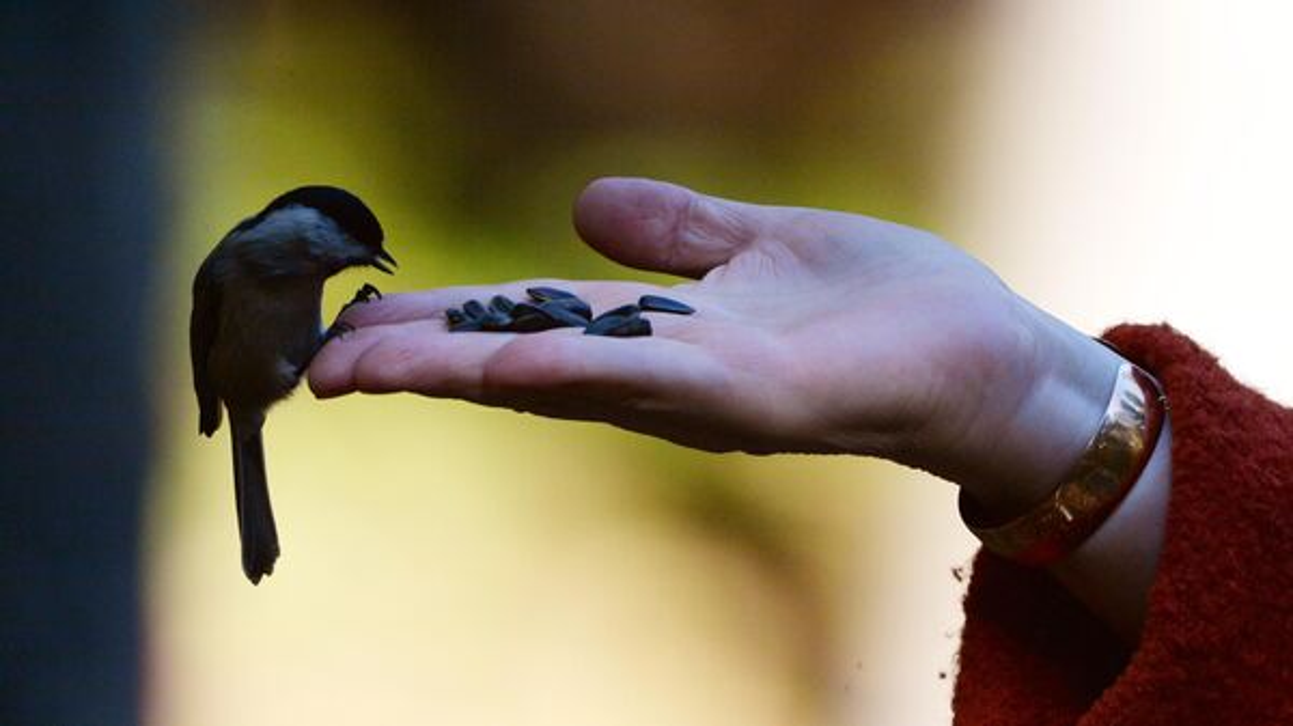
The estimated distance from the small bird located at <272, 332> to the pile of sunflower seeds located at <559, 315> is 9.0cm.
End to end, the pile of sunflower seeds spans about 6.6cm.
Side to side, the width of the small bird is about 4.2cm.
